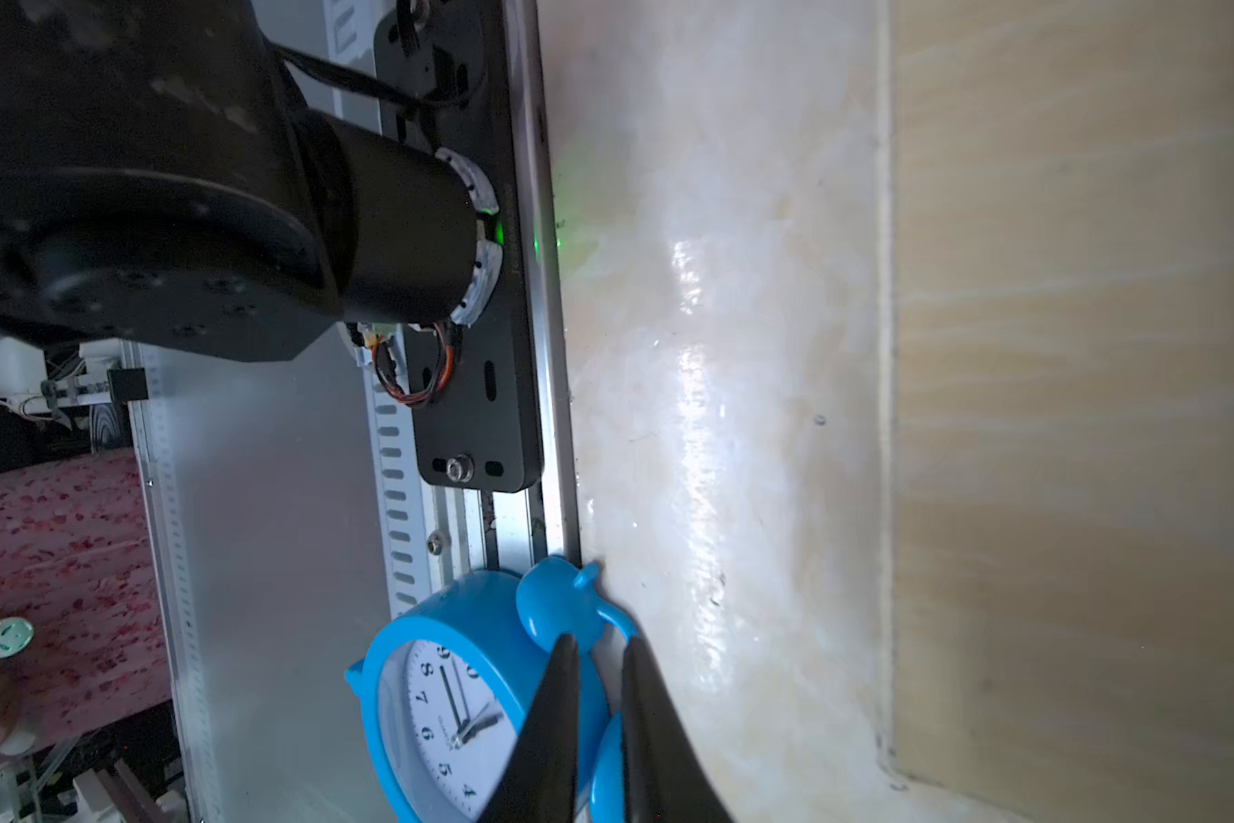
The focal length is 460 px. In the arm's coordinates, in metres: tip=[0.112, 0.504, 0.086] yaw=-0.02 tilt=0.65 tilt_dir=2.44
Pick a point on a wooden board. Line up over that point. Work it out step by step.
Wooden board: pixel (1065, 452)
Going straight down, the gripper lands at: (704, 546)
Error right in the picture ≈ 0.086 m
Error up in the picture ≈ 0.040 m
Picture right, in the arm's axes = (cos(yaw), sin(yaw)) = (cos(-0.02), sin(-0.02)) = (1.000, -0.020)
Picture up, in the arm's axes = (-sin(yaw), cos(yaw)) = (0.020, 1.000)
Move = error right × picture right + error up × picture up = 0.086 × (1.000, -0.020) + 0.040 × (0.020, 1.000) = (0.087, 0.038) m
Goal = tip + move = (0.112, 0.504) + (0.087, 0.038) = (0.199, 0.542) m
Length of the move = √(0.087² + 0.038²) = 0.095 m
Already lined up (within 0.02 m)? 0.095 ≥ 0.02, so no
